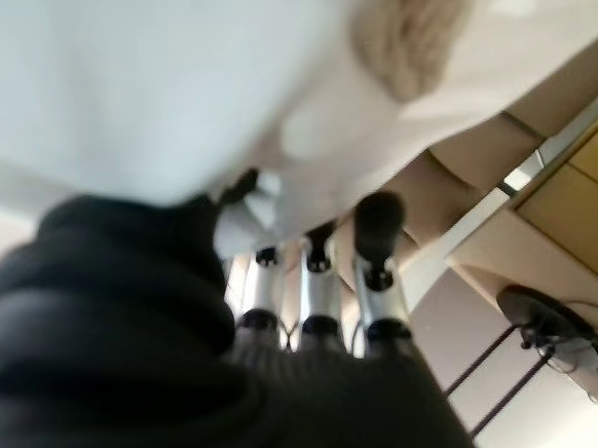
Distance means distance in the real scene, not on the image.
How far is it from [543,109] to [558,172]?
0.103 metres

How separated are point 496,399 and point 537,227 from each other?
404mm

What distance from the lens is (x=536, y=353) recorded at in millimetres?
712

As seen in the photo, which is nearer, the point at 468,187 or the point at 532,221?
the point at 532,221

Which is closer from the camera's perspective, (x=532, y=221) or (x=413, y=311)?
(x=532, y=221)

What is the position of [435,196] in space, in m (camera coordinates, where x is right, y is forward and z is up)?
(0.305, 0.752, 0.065)

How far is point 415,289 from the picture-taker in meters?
0.809

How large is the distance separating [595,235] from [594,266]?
0.145 ft

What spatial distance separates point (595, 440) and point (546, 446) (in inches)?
3.37

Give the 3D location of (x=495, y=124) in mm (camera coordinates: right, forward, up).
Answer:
(352, 604, 181)

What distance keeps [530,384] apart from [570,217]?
1.355 feet

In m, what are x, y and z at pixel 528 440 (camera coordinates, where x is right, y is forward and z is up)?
(0.463, 0.732, -0.437)

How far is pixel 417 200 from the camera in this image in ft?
2.493

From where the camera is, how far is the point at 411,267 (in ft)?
2.646

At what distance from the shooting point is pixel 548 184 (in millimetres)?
529

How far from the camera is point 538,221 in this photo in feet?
1.735

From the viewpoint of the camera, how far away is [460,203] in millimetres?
742

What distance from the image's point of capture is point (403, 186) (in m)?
0.762

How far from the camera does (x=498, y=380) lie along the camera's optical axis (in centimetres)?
73.0

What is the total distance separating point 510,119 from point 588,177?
0.144 meters
